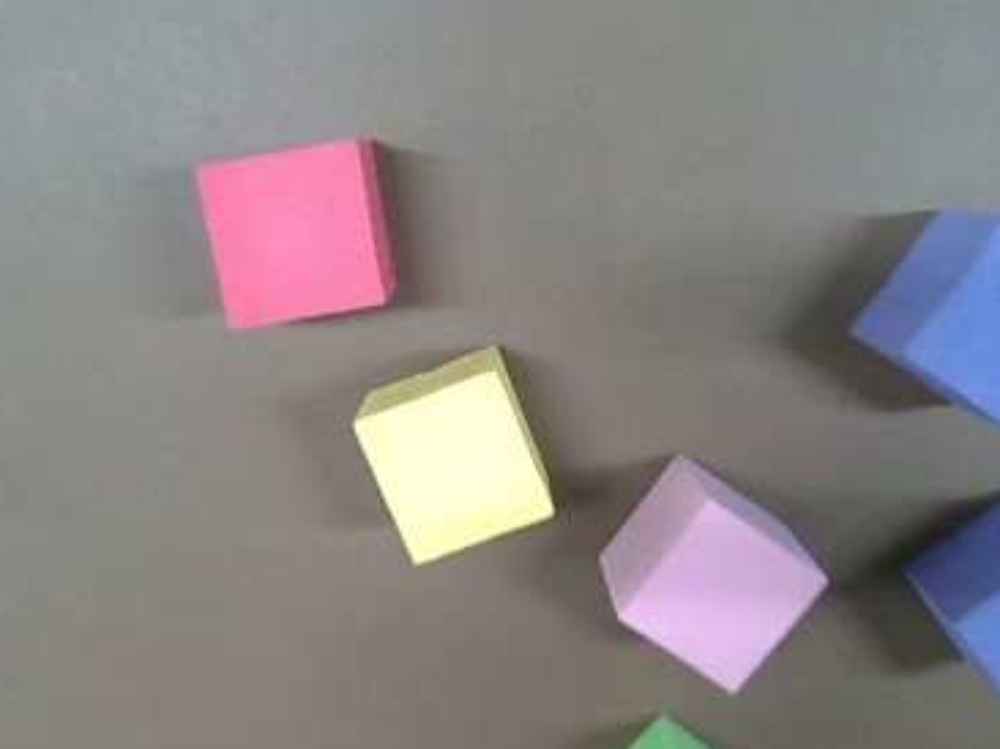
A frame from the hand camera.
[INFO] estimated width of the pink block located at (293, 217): 64mm
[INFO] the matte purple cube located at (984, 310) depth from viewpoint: 387mm
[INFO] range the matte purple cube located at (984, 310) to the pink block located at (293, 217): 255mm
